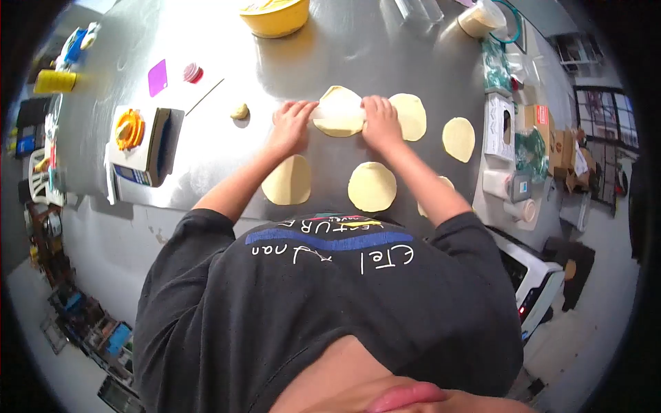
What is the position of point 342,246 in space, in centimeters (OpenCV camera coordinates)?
(2.0, 3.9, 22.4)

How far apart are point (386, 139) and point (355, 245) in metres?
0.237

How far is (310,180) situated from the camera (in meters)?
0.486

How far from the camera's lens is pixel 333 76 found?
1.702 ft

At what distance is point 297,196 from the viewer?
0.489m

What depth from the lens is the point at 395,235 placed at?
22.3 centimetres

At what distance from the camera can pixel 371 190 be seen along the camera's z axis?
49.0cm

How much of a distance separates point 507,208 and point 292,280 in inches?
33.27

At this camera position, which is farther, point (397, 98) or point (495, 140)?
point (495, 140)

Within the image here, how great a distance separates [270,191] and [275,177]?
3.6cm

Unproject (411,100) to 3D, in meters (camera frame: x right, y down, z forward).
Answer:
(0.214, -0.270, 0.433)

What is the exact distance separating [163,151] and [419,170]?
0.614 meters

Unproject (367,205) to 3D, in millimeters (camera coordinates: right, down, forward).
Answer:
(105, -13, 502)

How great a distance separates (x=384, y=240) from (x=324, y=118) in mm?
333

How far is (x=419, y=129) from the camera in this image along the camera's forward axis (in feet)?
1.478

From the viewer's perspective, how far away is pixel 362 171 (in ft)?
1.574

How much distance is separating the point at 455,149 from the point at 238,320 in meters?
0.594

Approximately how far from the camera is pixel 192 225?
264mm

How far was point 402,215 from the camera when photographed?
0.727m
